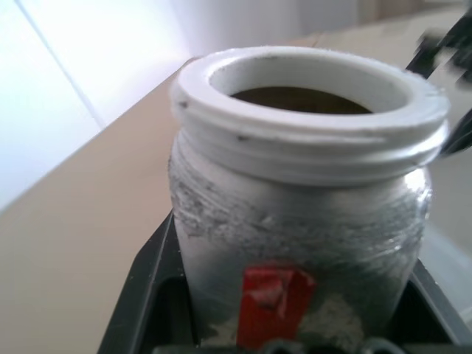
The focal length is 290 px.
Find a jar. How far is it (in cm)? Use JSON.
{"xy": [304, 147], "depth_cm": 4.9}
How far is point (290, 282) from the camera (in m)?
0.06
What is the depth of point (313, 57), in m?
0.06
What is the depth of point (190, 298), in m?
0.06
